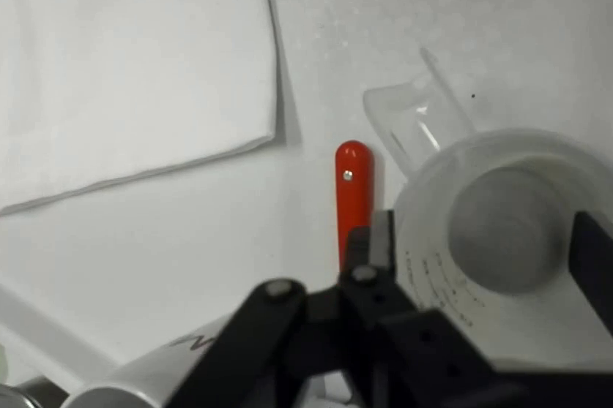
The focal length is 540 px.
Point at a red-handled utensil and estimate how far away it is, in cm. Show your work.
Pixel: (354, 192)
Edges: (336, 205), (373, 205)
Apparent size = 373 - 336 = 37 px
Real size: about 1.8 cm
Distance from the camera = focal length * real size / apparent size = 540 * 1.8 / 37 = 26.3 cm
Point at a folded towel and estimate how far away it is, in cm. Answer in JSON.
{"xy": [134, 66], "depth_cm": 31.3}
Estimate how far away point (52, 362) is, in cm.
32.5
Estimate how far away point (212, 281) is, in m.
0.31
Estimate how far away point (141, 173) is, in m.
0.32
